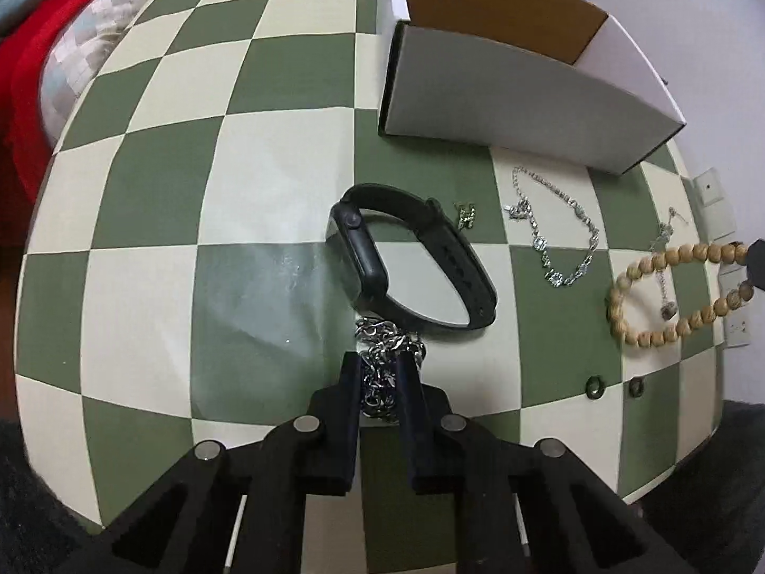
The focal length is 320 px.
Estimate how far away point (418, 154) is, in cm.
15.9
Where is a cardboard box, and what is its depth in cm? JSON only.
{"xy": [489, 54], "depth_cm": 10.2}
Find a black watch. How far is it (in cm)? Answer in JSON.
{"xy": [421, 216], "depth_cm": 14.0}
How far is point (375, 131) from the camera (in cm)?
16.0
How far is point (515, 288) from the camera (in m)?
0.147
